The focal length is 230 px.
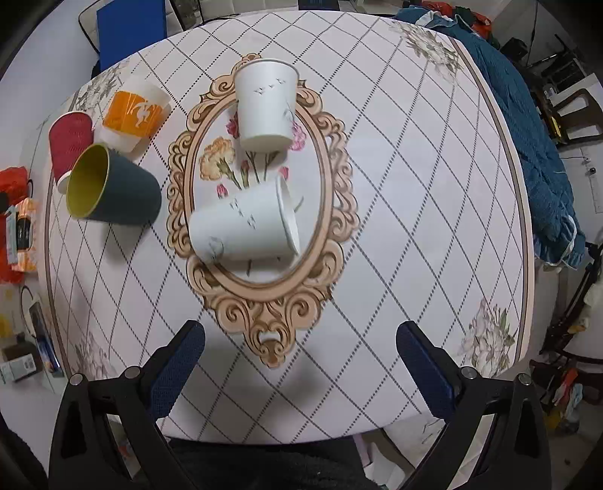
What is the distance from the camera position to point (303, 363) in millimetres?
239

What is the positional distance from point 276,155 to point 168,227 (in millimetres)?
146

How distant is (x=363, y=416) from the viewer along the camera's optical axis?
0.240 m

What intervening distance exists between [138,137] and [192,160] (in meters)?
0.089

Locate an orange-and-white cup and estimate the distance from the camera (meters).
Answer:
(134, 113), 0.179 meters

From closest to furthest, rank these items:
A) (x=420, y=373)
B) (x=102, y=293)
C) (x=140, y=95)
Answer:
(x=420, y=373)
(x=140, y=95)
(x=102, y=293)

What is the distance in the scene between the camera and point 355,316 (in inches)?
9.45

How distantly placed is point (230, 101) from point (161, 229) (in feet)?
0.585

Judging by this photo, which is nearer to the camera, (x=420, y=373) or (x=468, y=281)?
(x=420, y=373)

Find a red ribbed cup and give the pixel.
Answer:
(70, 141)

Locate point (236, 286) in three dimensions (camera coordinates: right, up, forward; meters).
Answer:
(-0.066, -0.032, 0.237)

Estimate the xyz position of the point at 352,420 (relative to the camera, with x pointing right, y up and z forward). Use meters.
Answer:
(0.069, -0.212, 0.239)

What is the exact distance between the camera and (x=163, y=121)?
0.760 feet

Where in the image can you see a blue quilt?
(535, 151)

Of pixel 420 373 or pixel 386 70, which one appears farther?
pixel 386 70

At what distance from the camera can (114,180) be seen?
139mm

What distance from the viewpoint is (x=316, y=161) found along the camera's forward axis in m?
0.238

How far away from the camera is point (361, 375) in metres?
0.240

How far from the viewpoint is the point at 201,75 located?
0.766 feet

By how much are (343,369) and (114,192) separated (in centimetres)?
29.1

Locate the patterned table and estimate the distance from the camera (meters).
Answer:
(396, 196), 0.241 meters
